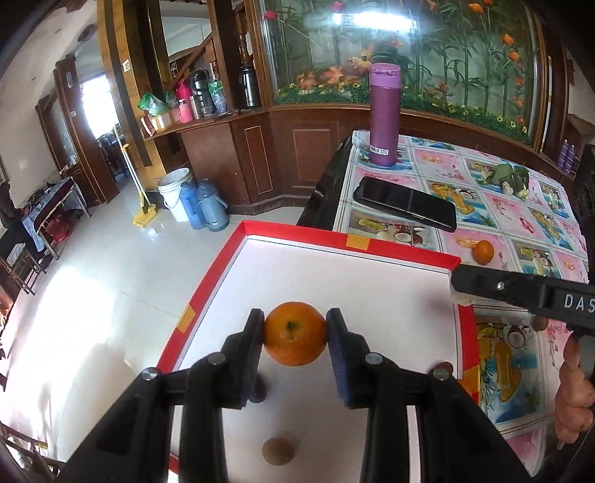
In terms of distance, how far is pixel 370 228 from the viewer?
298 millimetres

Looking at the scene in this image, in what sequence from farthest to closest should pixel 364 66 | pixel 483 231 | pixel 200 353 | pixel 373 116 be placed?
pixel 364 66, pixel 373 116, pixel 483 231, pixel 200 353

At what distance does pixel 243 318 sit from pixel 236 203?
59.24 inches

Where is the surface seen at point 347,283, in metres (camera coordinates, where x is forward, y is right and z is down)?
(0.228, 0.055, 0.028)

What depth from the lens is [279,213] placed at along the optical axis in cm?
162.3

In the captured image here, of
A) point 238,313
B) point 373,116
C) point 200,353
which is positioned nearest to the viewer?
point 200,353

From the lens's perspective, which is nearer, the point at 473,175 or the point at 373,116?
the point at 373,116

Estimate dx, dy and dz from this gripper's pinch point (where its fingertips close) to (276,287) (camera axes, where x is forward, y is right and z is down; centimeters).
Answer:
(9.9, -1.8, -0.3)

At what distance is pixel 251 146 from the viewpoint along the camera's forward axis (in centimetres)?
129.4

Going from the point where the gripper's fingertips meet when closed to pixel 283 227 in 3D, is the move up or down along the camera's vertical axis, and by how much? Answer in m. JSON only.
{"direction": "up", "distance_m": 0.067}

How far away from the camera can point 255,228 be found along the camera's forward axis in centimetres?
26.7

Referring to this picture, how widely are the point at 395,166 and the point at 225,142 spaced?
1.144 metres

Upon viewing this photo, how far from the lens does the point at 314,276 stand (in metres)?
0.237

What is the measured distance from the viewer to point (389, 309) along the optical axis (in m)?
0.204

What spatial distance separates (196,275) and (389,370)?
1.410 metres

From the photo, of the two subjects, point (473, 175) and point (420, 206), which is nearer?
point (420, 206)

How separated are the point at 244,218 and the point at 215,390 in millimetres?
1638

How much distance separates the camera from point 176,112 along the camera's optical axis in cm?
127.2

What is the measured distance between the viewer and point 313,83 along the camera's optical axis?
1.039 metres

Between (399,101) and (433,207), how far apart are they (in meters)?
0.230

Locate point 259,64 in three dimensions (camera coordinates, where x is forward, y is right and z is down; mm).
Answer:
(961, -198, -1104)

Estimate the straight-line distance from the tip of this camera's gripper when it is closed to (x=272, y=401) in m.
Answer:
0.084

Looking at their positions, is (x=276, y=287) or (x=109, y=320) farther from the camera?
(x=109, y=320)

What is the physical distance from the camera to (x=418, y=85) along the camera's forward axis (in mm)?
875

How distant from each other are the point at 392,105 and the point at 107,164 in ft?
12.174

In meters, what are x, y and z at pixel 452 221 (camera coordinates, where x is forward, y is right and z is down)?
(0.283, 0.239, -0.053)

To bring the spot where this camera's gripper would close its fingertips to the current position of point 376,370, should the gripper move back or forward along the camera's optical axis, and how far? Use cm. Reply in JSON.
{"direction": "back", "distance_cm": 6.1}
